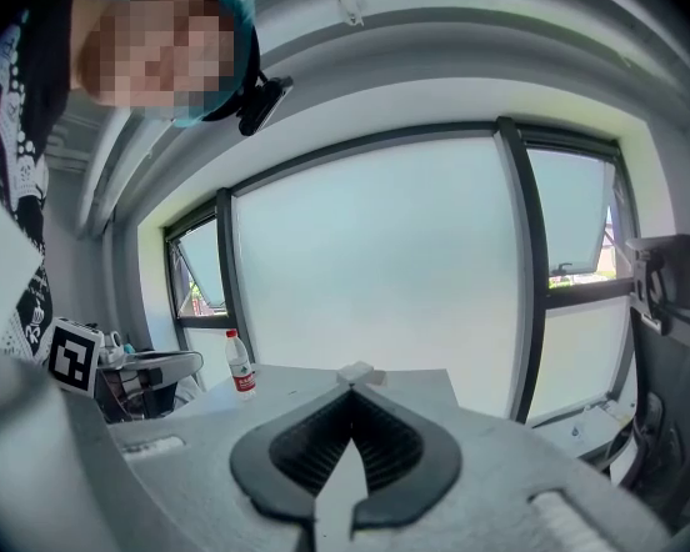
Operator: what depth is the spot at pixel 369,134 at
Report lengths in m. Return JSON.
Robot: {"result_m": 0.81}
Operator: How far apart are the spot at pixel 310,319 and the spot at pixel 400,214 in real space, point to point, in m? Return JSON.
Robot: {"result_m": 0.73}
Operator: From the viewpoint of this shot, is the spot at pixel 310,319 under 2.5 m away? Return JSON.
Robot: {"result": true}
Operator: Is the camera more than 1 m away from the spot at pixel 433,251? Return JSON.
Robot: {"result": false}
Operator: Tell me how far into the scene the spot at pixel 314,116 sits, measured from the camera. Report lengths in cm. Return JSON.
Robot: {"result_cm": 66}
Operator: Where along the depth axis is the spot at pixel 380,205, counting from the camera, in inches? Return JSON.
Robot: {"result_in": 35}
